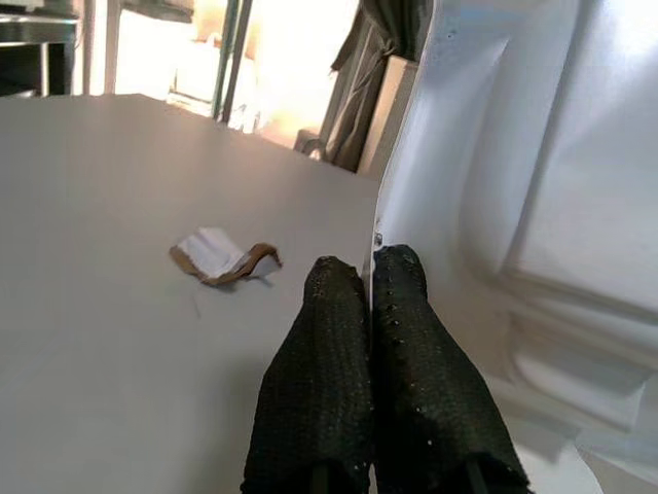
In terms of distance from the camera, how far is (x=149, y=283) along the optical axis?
0.29 m

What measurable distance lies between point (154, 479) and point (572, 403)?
171 mm

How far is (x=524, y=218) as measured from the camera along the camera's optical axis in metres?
0.09

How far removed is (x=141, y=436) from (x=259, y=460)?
0.17m

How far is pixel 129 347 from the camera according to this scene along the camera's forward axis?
23.6 cm

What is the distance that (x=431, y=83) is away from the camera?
0.335 ft

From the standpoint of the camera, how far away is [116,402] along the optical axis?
0.672 feet

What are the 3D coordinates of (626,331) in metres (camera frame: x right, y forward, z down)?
(0.054, 0.076, 0.016)

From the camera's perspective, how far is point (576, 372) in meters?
0.09

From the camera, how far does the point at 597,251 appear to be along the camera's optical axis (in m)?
0.08

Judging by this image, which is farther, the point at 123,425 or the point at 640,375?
the point at 123,425

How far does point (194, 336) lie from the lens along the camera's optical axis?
10.18 inches

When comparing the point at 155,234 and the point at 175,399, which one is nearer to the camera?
the point at 175,399

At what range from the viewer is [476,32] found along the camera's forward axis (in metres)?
0.10

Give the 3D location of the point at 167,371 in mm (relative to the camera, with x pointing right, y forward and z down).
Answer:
(-91, 230, 71)

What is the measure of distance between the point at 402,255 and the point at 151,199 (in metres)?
0.37

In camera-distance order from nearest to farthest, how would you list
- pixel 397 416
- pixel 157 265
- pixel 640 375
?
1. pixel 397 416
2. pixel 640 375
3. pixel 157 265

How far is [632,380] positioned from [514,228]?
0.04 m

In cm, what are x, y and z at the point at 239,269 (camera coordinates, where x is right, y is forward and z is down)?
(-7.0, 31.6, 2.0)

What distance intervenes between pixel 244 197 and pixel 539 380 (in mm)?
411

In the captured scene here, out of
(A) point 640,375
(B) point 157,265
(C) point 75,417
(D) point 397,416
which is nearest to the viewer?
(D) point 397,416

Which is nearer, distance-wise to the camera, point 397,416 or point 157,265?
point 397,416
